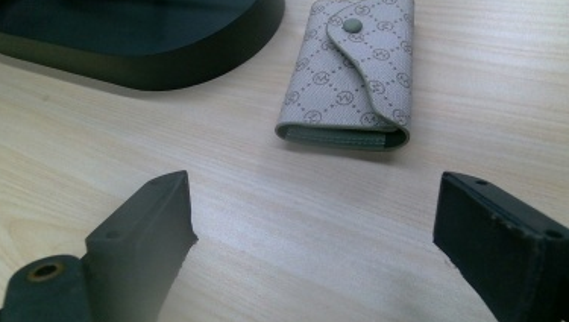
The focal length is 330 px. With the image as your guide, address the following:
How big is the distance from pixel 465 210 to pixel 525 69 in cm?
14.4

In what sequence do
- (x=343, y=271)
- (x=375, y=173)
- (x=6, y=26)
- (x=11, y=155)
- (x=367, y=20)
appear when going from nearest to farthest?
1. (x=343, y=271)
2. (x=375, y=173)
3. (x=367, y=20)
4. (x=11, y=155)
5. (x=6, y=26)

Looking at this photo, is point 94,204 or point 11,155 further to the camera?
point 11,155

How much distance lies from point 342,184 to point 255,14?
4.77 inches

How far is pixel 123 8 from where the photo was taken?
0.280 m

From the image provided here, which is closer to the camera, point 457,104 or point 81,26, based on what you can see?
point 457,104

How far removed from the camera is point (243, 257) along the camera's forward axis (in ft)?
0.485

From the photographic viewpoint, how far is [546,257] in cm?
6.1

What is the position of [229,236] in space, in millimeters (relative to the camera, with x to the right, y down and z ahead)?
(-26, 35, 155)

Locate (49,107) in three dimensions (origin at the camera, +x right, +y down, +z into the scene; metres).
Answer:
(-0.163, -0.037, 0.228)

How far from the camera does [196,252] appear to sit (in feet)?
0.500

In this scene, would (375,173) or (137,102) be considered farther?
(137,102)

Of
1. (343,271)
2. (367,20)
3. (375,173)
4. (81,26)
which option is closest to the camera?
(343,271)

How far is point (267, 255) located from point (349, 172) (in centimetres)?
5.6

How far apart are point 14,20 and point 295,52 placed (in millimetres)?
275

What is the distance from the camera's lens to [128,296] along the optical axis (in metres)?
0.065

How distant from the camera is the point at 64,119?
218 mm

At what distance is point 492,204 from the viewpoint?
0.075m

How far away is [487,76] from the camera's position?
0.594ft

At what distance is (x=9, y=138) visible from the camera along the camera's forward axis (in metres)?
0.216

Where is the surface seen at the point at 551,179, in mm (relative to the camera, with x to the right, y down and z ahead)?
(118, 8, 144)

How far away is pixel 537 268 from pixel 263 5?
19.8cm

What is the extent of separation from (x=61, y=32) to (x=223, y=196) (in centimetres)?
23.0
